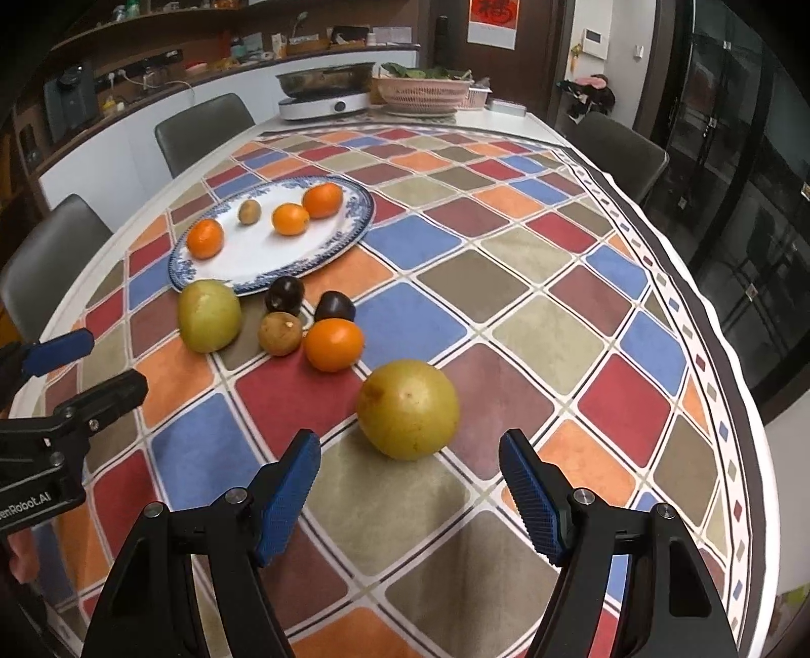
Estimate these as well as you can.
Could you tell me whether the small orange at (333, 343) would fit into a gap 0.8in wide? Write 1 for yes and 0 for no. Answer: 0
i wonder if the yellow fruit at (409, 412) is wider than 3in
Write 1 for yes and 0 for no. Answer: 0
Which is at a greater distance from the camera, the plate at (254, 256) or the small orange at (333, 343)? Tell me briefly. Answer: Farther: the plate
closest to cam between the yellow fruit at (409, 412) and the smaller orange at (206, 236)? Tell me briefly. Answer: The yellow fruit is the nearer one.
In three-dimensional space, how far apart are the smaller orange at (206, 236) and the small orange at (333, 343)? Tell me briefly. Answer: It comes to 7.5in.
